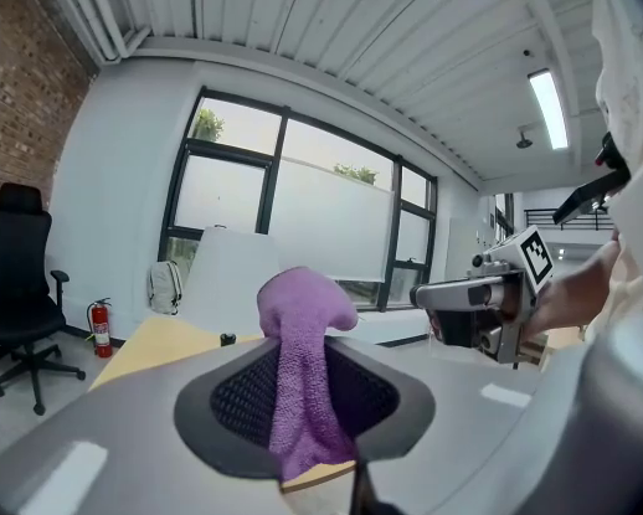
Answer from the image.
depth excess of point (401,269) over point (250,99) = 1.19 meters
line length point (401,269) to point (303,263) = 1.56 meters
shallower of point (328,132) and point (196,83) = Point (196,83)
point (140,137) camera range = 0.92 meters
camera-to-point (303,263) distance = 2.00 meters
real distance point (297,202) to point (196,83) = 1.60 meters
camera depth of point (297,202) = 1.90 meters
